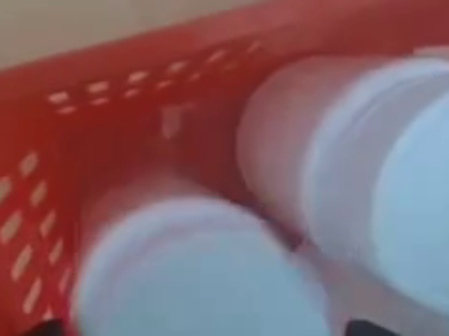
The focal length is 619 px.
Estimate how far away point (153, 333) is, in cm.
9.4
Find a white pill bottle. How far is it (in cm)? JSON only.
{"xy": [201, 327], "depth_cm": 9.5}
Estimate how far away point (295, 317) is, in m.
0.096
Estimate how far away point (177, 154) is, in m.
0.149
